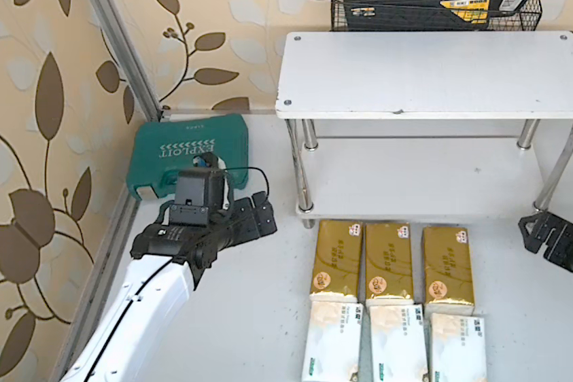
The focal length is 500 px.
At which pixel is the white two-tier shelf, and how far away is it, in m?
(474, 123), 1.228 m
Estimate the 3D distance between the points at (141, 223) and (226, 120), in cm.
29.3
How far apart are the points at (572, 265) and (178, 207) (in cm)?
55.5
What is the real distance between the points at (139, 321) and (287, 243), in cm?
52.8
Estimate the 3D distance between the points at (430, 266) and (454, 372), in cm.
18.3
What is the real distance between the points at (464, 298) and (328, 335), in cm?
23.9
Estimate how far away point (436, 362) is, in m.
0.81
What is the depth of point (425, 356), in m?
0.81
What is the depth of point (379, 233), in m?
0.94
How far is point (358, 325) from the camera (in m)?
0.85
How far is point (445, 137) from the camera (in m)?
1.08
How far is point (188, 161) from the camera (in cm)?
108.6
